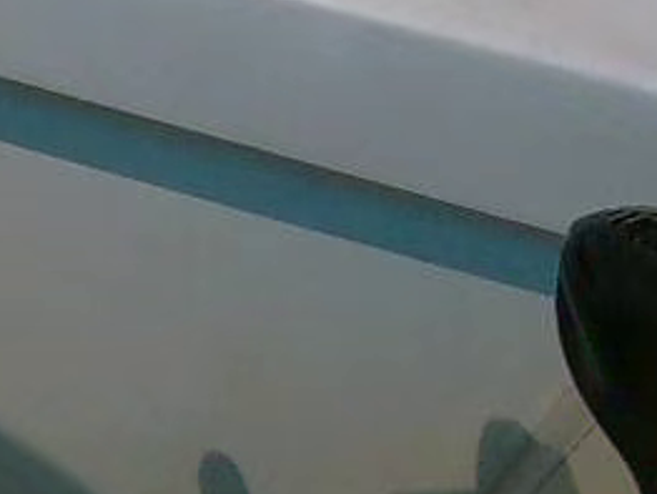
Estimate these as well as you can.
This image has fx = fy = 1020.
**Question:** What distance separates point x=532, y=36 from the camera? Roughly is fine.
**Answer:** Roughly 16 cm from the viewpoint.

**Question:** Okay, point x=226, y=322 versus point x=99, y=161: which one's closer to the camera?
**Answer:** Should be point x=99, y=161.

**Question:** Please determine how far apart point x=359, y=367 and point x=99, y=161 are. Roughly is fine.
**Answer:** The distance is about 8 cm.

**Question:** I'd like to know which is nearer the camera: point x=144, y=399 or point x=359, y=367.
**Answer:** Point x=359, y=367 is nearer the lens.

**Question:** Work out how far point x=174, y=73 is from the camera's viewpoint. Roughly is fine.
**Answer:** Looks like 17 cm.

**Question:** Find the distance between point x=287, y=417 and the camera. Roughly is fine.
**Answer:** 26 cm from the camera.

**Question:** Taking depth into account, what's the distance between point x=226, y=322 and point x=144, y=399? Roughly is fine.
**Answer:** I'd say 5 cm.

